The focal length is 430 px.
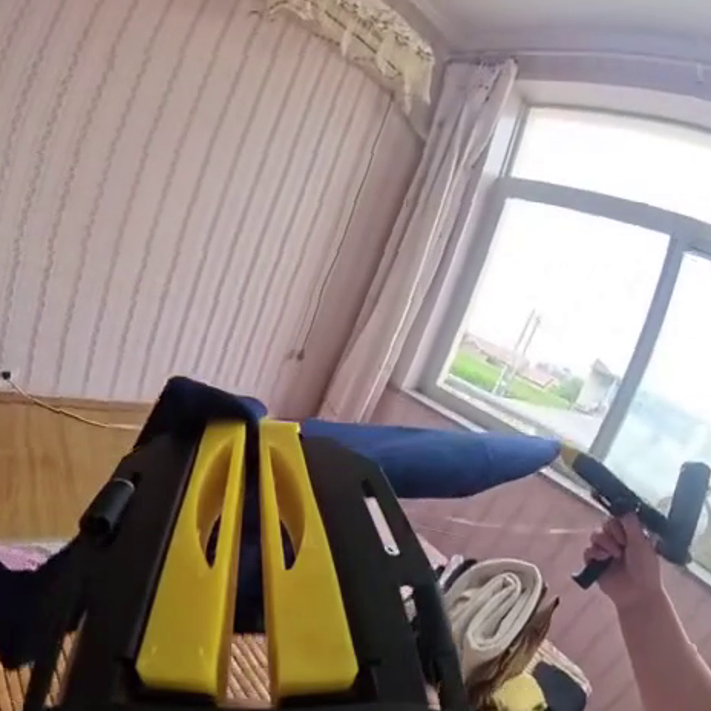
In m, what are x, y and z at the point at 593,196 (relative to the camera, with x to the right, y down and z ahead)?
(1.116, -0.738, 1.814)

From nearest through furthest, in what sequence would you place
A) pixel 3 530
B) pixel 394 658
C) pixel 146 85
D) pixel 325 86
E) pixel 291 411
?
1. pixel 394 658
2. pixel 3 530
3. pixel 146 85
4. pixel 325 86
5. pixel 291 411

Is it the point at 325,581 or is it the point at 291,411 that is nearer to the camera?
the point at 325,581

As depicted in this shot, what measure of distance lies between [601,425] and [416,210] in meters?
1.20

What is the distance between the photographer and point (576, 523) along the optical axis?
4.682 feet

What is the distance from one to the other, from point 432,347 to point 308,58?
137.7cm

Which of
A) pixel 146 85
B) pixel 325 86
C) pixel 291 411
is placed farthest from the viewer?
pixel 291 411

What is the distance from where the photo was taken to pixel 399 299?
193.3 cm

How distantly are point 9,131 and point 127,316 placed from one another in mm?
772

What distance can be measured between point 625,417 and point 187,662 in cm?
181.0

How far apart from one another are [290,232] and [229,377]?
676mm

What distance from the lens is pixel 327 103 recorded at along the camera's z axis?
165.5 centimetres

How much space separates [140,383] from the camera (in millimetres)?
1527

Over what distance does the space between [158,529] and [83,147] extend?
59.59 inches

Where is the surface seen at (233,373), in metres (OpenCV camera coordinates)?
(-0.522, 0.072, 1.805)

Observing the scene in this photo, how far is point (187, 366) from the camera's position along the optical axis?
5.485 ft

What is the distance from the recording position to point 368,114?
1807 millimetres

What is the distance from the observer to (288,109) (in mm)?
1558

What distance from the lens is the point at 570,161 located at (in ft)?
6.28

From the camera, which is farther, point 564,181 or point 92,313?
point 564,181

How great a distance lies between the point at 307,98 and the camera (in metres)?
1.59

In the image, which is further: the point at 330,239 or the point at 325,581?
the point at 330,239

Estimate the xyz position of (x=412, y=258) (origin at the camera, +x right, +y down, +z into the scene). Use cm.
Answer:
(26.4, -43.3, 192.9)
